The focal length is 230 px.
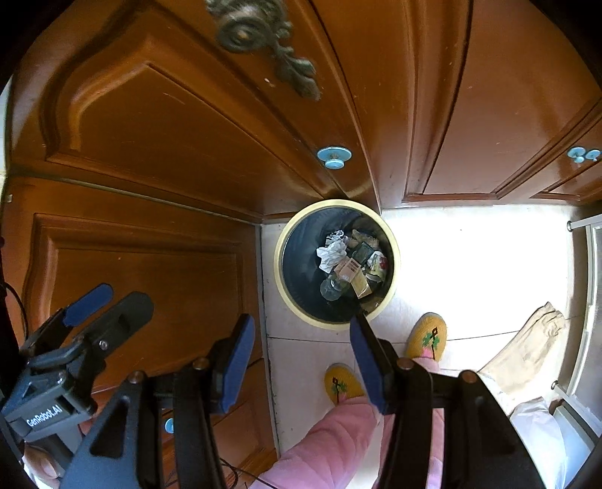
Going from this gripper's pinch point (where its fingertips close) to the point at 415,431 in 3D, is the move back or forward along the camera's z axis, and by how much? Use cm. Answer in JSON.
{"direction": "back", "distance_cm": 8.3}

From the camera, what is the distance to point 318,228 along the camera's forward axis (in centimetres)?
53.1

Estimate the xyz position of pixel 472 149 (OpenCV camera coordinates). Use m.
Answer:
(0.218, -0.139, 0.209)

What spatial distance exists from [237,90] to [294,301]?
14.81 inches

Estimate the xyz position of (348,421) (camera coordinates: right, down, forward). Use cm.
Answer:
(11.7, 40.5, 45.8)

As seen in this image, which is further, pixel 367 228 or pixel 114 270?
pixel 367 228

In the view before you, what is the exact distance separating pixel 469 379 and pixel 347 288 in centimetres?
51.2

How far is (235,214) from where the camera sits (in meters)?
0.54

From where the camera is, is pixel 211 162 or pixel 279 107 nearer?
pixel 279 107

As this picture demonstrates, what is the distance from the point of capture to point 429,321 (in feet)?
1.73

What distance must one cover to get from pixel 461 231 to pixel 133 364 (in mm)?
796

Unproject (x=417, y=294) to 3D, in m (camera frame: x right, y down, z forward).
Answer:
(0.314, 0.099, 0.562)

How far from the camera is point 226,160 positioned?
0.24m

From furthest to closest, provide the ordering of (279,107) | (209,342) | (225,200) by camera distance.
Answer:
(209,342), (225,200), (279,107)

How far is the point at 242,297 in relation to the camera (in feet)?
1.97

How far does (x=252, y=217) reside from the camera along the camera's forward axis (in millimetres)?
572

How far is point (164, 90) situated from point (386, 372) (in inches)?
8.18

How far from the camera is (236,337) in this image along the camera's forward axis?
100 millimetres

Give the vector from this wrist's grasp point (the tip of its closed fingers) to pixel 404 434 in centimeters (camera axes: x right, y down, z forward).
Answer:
(2.8, 1.3, -8.3)

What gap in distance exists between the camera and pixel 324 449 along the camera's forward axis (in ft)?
1.22

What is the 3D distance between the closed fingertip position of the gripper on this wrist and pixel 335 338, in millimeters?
558

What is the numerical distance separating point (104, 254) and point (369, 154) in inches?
15.84

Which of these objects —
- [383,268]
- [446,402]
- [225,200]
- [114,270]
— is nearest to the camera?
[446,402]

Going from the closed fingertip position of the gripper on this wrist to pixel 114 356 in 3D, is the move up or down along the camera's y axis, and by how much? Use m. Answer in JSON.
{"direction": "down", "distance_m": 0.120}

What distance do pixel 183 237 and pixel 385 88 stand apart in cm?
42.7

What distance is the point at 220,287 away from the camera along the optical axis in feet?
1.72

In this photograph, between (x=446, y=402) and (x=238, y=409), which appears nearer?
(x=446, y=402)
